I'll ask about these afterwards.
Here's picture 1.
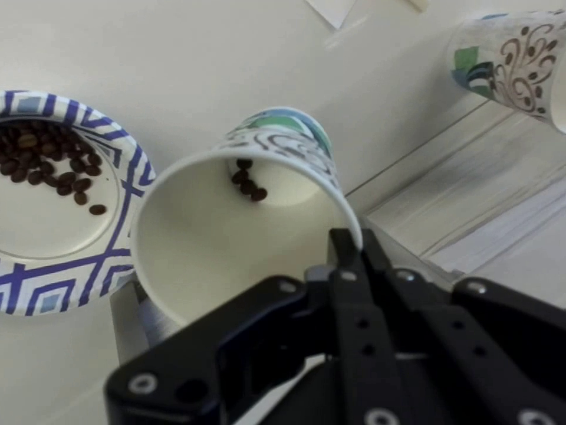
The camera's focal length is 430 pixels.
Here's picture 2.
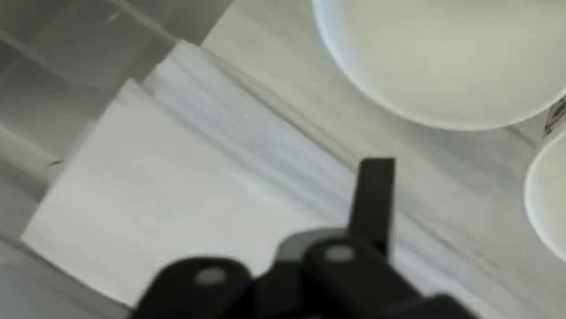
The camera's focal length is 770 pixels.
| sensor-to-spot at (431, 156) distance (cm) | 33.9 |
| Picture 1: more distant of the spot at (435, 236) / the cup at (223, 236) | spot at (435, 236) |
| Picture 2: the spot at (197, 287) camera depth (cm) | 11.4 |
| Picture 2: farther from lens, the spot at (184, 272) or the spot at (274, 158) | spot at (274, 158) |
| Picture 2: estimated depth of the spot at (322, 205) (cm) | 26.7 |
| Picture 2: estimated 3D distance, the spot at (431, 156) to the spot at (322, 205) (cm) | 9.1 |
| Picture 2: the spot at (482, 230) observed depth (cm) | 32.7 |
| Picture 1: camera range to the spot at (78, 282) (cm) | 30.2 |
